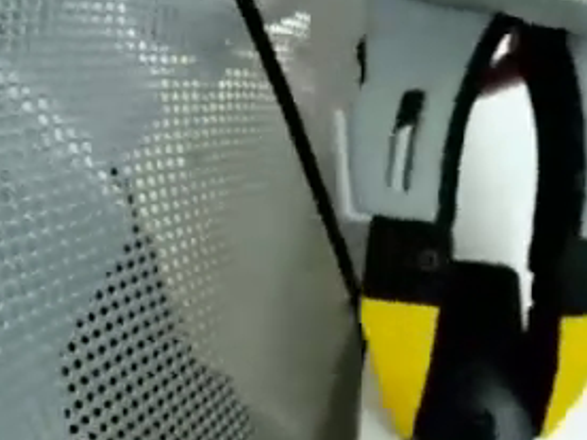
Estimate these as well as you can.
farther from camera (the remote located at (488,436) vs the surface at (364,383)): The surface at (364,383).
the surface at (73,360) vs the surface at (460,9) nearer camera: The surface at (460,9).
the surface at (420,315) distance from lens: 11 cm.
viewer distance to the surface at (564,28): 10 cm.
Euclidean the remote located at (488,436)–the surface at (575,100): 10 cm.
the surface at (424,294) z-depth: 11 cm.
the surface at (575,100) depth (from camera): 10 cm.
